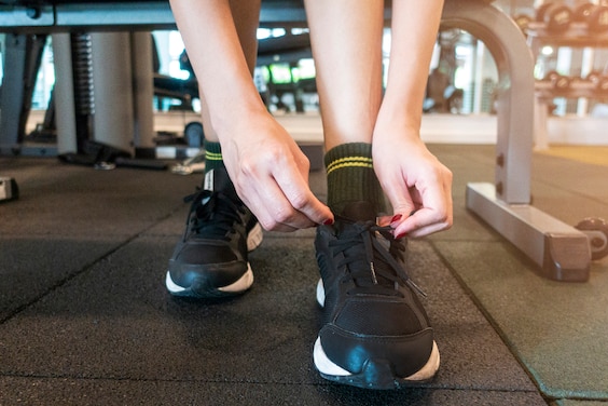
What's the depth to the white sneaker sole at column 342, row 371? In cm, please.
It's 64.1 centimetres away.
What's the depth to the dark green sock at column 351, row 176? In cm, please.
It's 75.4 centimetres away.
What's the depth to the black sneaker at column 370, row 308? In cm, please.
It's 66.7 centimetres away.
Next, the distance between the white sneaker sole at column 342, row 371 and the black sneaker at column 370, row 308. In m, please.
Straight line: 0.060 metres.
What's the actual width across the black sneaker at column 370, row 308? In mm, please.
Something like 83 millimetres.
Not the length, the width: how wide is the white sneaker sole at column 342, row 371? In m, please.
Around 0.102 metres across.
